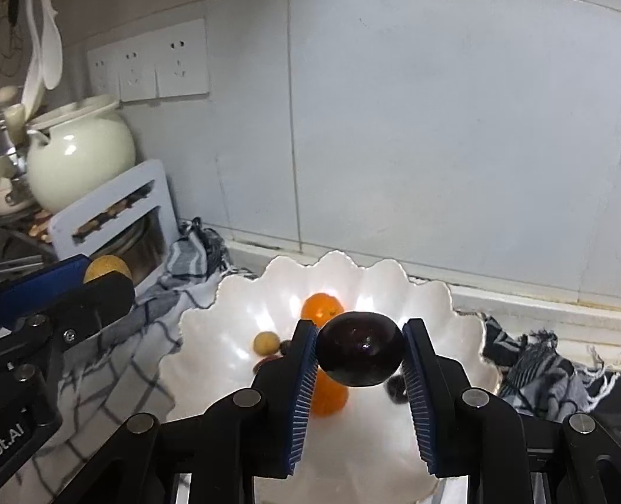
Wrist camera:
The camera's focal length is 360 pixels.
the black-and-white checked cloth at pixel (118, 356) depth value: 362 mm
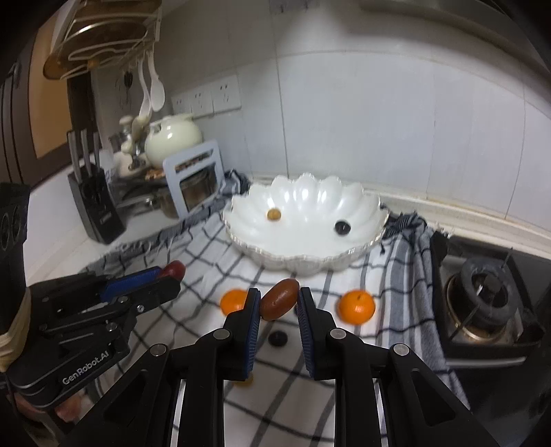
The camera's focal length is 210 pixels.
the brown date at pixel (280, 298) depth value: 116 mm
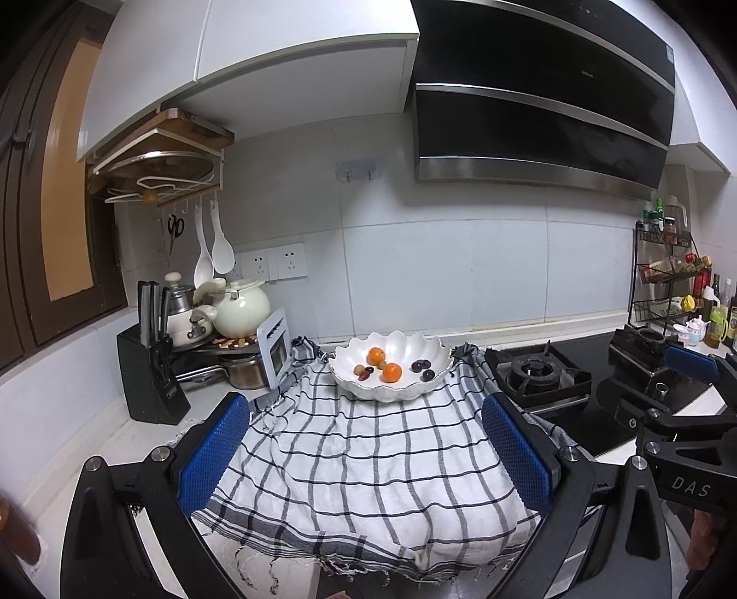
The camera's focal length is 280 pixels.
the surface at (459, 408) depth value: 522 mm
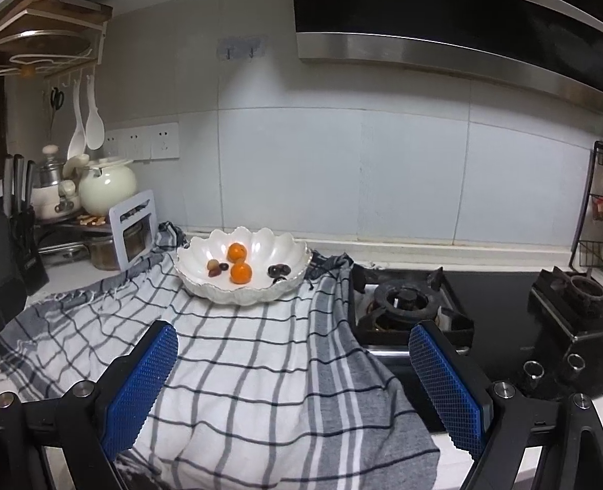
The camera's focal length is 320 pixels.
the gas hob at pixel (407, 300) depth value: 511 mm
